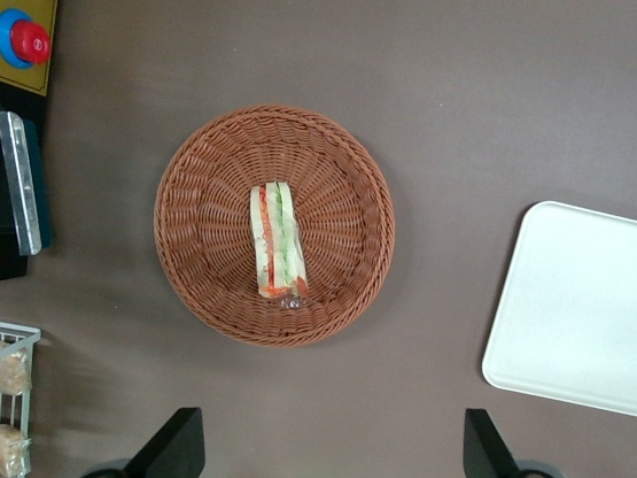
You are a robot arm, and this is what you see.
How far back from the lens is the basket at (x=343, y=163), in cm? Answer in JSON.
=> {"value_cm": 55.5}
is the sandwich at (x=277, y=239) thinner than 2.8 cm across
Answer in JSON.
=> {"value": false}
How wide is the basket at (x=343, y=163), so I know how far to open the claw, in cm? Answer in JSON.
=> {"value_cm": 29.2}
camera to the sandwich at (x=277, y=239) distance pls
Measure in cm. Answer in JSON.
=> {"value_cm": 50.5}
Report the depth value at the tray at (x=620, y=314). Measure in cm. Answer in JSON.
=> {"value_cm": 61.0}
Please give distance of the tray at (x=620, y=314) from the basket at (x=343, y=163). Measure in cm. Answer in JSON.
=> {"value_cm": 42.7}
